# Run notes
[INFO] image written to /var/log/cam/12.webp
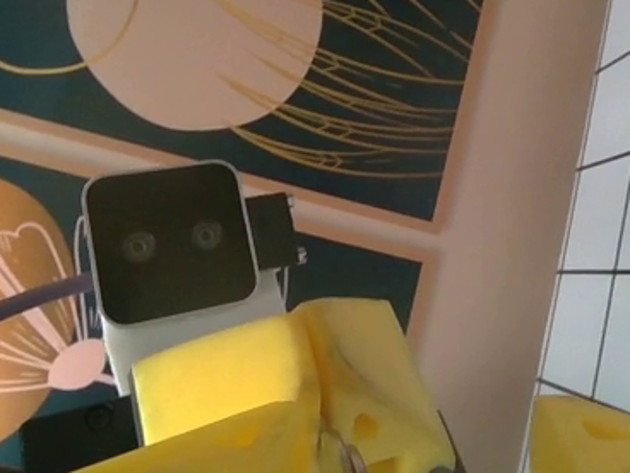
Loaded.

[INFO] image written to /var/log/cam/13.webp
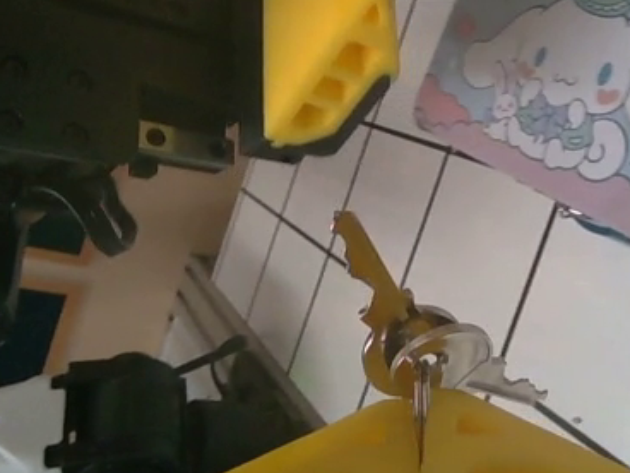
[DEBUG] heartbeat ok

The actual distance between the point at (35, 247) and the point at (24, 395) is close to 31.3cm.
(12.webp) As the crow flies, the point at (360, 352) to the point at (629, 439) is 4.5cm.
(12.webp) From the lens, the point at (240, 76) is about 69.0cm away.
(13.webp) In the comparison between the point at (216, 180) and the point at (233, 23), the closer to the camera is the point at (233, 23).
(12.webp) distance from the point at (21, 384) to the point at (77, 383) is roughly 4.8cm
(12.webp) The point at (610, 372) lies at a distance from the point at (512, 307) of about 20.8cm.
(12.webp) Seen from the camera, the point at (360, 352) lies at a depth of 10.9cm.
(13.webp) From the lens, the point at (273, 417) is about 49.3cm away.
